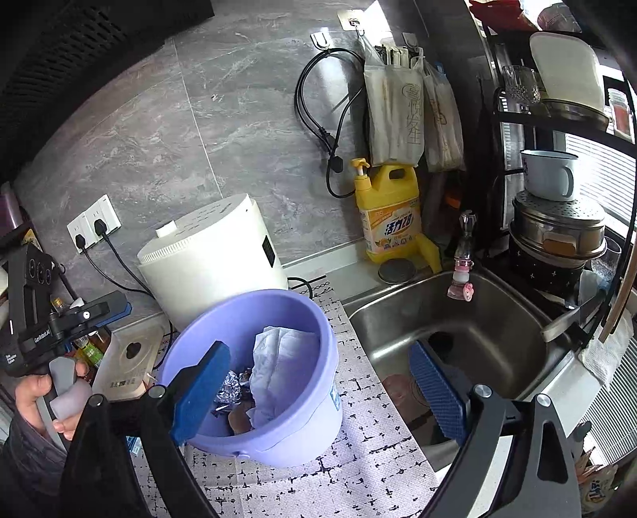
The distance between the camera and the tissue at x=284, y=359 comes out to 0.262m.
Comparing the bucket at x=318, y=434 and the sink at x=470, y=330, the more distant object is the sink.
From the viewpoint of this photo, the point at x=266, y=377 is 0.255m away.
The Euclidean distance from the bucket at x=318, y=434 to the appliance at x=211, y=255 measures 0.243m.
